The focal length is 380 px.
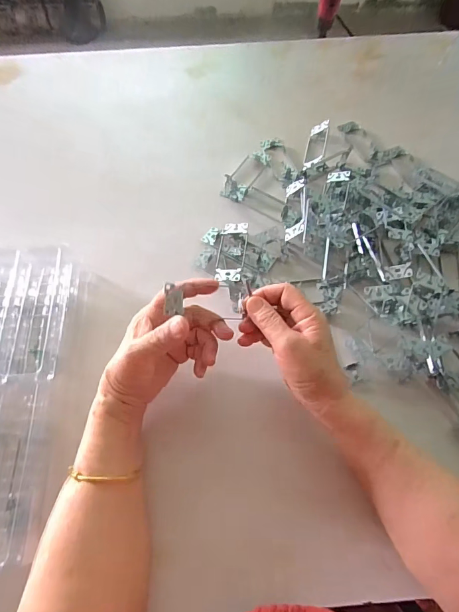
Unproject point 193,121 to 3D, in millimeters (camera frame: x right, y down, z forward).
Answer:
(-61, -314, 645)

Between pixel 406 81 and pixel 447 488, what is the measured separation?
0.677m

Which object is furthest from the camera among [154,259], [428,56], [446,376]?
[428,56]

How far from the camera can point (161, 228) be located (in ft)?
1.873

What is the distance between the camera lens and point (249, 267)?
511 mm

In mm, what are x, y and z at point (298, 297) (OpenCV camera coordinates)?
(71, -9, 393)

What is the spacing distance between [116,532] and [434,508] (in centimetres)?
27.8

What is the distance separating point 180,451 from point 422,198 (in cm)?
46.7

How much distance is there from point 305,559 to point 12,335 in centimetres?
40.2

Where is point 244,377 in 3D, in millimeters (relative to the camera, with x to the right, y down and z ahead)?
(17, 83, 441)

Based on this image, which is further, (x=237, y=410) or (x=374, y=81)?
(x=374, y=81)

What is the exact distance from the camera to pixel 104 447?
0.361 m

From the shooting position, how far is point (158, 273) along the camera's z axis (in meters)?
0.536

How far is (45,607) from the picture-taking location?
302 mm

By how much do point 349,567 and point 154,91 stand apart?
754 millimetres

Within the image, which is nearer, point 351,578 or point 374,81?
point 351,578

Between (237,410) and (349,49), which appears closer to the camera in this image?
(237,410)

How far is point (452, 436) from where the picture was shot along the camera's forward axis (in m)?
0.413

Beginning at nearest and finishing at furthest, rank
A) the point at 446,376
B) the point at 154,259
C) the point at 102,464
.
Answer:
the point at 102,464, the point at 446,376, the point at 154,259

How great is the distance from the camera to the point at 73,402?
17.73 inches

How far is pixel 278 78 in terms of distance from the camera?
69.6cm

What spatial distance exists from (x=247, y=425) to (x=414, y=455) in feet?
0.559

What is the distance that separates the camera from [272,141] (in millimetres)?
620
